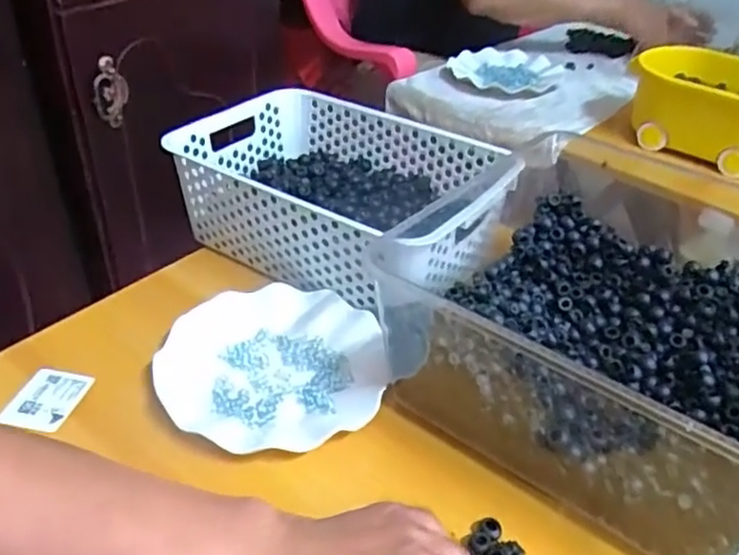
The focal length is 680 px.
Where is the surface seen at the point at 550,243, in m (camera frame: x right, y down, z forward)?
(0.169, -0.032, 0.636)

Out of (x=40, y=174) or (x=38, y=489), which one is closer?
(x=38, y=489)

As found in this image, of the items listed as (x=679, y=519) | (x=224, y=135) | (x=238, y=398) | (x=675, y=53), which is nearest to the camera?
(x=679, y=519)

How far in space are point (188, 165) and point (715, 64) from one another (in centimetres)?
74.3

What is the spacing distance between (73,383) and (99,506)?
0.823ft

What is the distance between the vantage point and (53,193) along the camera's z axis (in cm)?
81.7

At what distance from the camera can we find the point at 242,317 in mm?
599

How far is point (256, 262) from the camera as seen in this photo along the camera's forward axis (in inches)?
26.65

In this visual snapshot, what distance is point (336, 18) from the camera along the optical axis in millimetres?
1511

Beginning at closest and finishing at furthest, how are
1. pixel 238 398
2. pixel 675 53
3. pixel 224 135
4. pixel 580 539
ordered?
pixel 580 539
pixel 238 398
pixel 224 135
pixel 675 53

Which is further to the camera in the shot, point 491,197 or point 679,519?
point 491,197

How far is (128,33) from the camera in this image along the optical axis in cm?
85.8

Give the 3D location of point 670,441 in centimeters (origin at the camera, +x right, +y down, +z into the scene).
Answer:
(21.7, 11.8, 49.0)

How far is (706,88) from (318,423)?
0.720 meters

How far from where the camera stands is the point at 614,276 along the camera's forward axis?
0.612m

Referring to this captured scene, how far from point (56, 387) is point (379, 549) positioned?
0.335 m

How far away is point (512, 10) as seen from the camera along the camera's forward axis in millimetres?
1242

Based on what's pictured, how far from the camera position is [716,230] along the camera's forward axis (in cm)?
133.5

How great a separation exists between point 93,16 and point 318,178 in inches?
13.47

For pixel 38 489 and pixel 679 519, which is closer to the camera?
pixel 38 489

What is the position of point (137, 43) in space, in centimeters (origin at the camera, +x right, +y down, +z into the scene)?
(-30.2, -30.5, 89.1)

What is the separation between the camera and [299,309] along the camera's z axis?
0.610m

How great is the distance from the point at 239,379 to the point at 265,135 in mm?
335
